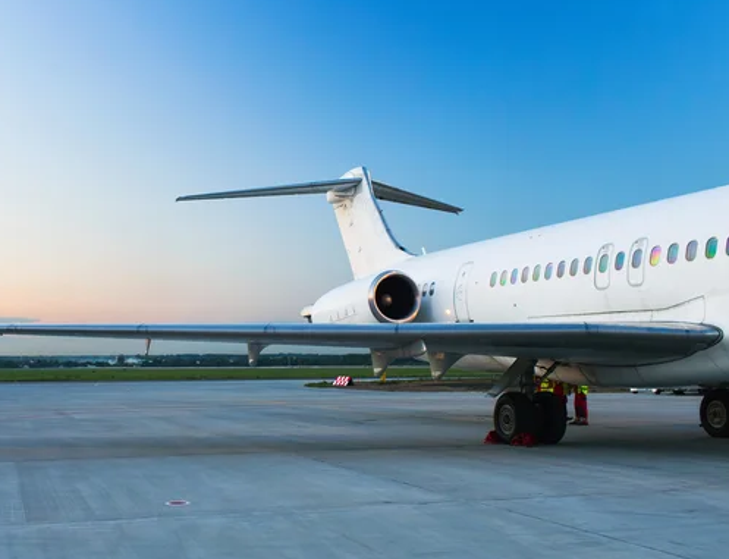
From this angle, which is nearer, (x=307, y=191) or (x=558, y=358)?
(x=558, y=358)

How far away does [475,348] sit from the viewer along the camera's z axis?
1255 centimetres

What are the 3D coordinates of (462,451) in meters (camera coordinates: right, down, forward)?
(1.32, 2.30, 12.35)

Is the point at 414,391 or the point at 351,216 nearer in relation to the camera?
the point at 351,216

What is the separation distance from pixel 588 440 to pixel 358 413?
8.29 meters

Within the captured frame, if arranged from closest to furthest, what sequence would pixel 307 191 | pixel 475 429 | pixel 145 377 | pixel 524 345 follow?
pixel 524 345 → pixel 475 429 → pixel 307 191 → pixel 145 377

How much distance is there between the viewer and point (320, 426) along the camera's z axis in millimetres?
17212

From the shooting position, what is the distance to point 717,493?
27.5 feet

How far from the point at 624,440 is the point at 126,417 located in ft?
34.9

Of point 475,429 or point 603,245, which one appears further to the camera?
point 475,429

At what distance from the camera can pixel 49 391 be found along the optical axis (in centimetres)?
3610

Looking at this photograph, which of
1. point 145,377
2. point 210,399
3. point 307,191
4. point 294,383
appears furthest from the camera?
point 145,377

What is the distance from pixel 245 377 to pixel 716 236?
49.6 metres

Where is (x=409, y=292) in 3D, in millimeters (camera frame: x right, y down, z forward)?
(862, 251, 17530)

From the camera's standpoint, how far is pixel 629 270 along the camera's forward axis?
12570 mm

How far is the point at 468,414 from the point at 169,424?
702cm

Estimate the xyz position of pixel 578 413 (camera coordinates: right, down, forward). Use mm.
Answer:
(4157, 2592, 17932)

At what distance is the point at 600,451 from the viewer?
40.6 ft

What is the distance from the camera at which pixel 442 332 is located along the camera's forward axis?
1182cm

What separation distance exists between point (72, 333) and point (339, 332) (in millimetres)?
3681

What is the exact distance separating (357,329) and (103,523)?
5595mm

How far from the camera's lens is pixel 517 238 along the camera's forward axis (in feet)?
52.4

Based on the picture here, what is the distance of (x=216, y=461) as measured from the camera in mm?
11129
